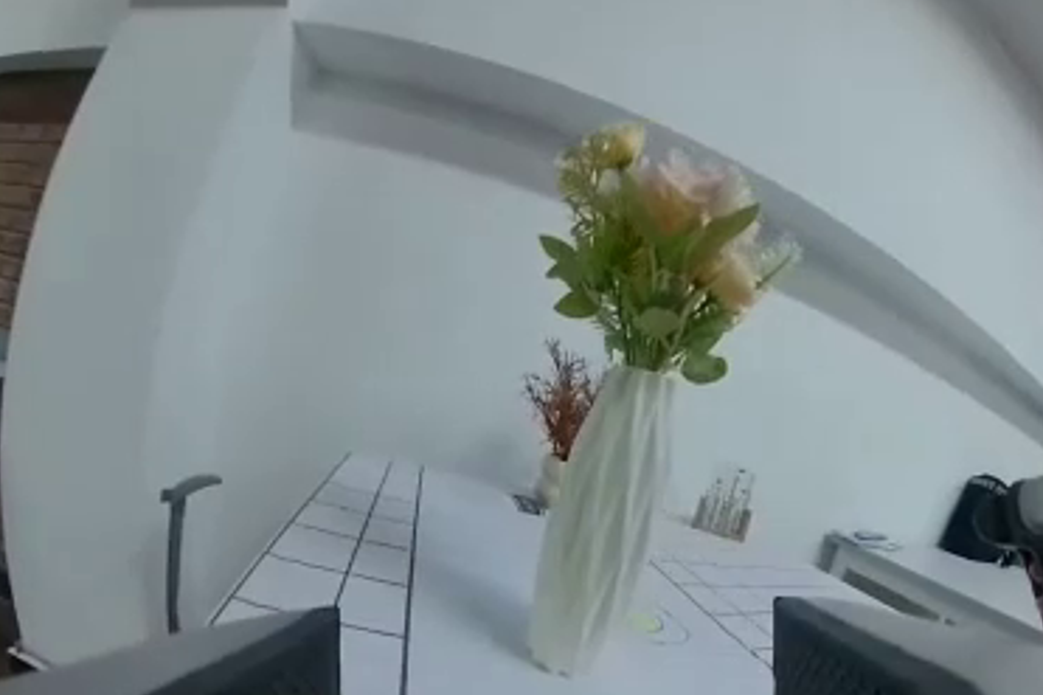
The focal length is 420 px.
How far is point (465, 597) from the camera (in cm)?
32.7
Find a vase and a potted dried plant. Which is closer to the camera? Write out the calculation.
Vase: pixel (597, 530), depth: about 24.9 cm
Potted dried plant: pixel (560, 395), depth: about 67.0 cm
Comparison: 24.9 < 67.0
Closer to the camera: vase
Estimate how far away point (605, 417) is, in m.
0.262
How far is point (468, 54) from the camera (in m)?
0.601
